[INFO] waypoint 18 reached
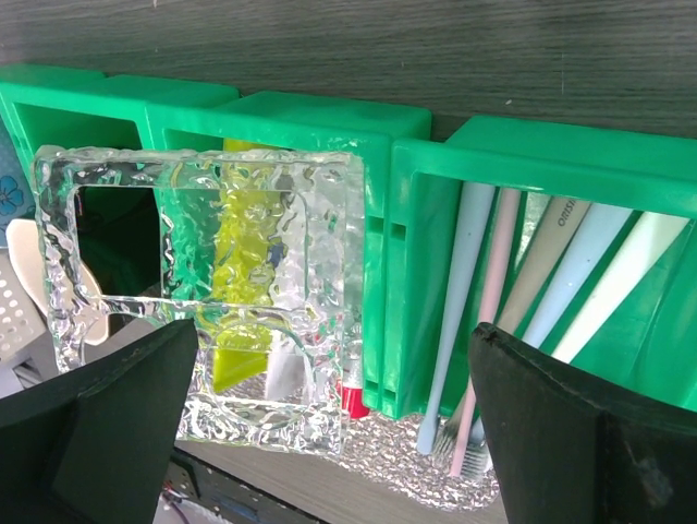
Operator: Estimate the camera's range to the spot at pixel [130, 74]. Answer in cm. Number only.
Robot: 31.4
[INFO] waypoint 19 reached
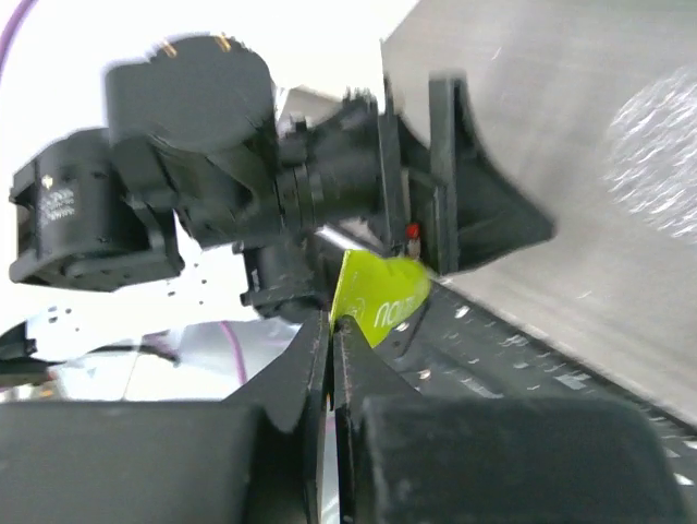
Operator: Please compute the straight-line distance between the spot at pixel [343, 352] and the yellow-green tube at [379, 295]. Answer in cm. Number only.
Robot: 5.0
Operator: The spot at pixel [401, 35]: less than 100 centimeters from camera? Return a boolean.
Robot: true
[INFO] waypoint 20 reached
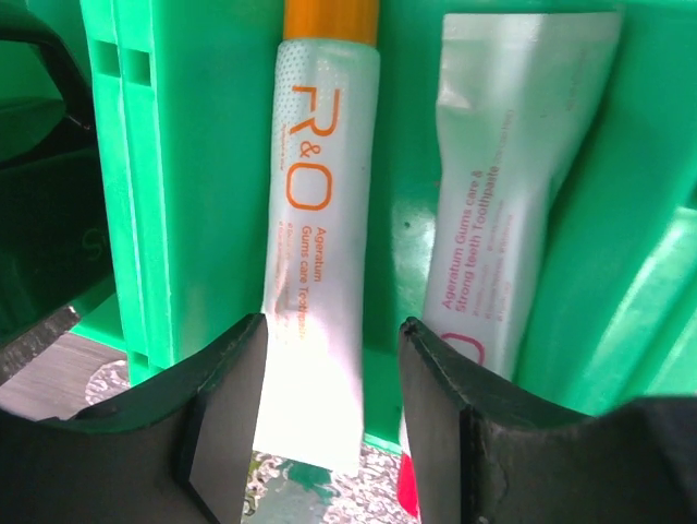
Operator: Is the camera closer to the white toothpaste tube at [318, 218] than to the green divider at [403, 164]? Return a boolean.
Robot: true
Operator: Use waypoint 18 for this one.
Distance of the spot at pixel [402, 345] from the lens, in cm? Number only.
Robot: 20.7
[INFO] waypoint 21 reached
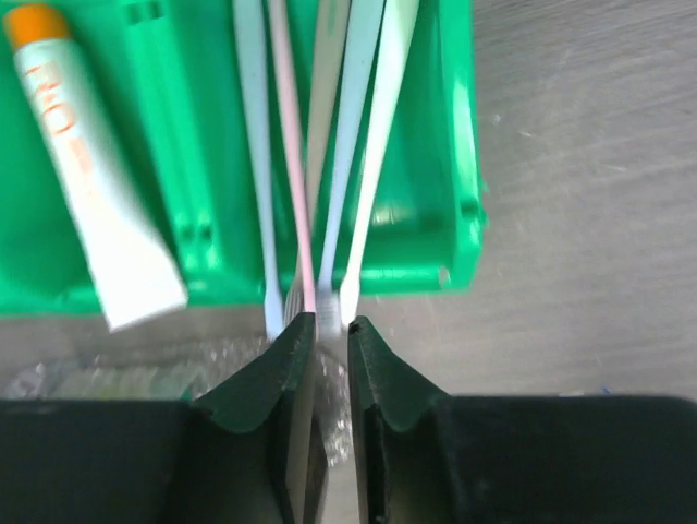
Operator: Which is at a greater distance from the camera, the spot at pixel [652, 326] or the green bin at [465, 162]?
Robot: spot at pixel [652, 326]
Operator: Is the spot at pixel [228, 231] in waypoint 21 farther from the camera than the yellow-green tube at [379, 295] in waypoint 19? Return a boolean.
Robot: true
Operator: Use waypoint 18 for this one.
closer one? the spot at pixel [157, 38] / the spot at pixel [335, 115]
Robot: spot at pixel [335, 115]
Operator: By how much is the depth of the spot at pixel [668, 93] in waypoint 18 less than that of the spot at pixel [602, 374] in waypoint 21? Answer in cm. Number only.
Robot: 10.2
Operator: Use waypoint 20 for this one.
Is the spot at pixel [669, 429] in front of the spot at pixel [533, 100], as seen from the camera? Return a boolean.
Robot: true
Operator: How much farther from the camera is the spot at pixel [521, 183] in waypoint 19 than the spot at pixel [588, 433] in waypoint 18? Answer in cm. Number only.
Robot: 34.0
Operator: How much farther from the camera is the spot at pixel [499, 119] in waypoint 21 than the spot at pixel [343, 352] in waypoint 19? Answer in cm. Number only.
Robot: 13.8
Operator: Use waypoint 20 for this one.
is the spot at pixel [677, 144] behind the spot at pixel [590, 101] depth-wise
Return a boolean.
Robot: false
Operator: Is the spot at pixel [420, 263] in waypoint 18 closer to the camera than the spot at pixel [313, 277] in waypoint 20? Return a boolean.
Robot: false
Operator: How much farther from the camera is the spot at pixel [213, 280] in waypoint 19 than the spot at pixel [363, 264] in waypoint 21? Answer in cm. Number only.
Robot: 15.7
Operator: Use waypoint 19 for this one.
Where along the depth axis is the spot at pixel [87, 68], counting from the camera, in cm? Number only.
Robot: 53.7
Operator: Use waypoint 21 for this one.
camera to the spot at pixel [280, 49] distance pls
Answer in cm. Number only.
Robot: 23.3
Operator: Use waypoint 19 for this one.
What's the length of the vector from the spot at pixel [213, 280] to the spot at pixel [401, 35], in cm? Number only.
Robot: 33.2
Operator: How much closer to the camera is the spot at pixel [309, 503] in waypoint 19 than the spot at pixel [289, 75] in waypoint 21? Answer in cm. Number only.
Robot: 16.9
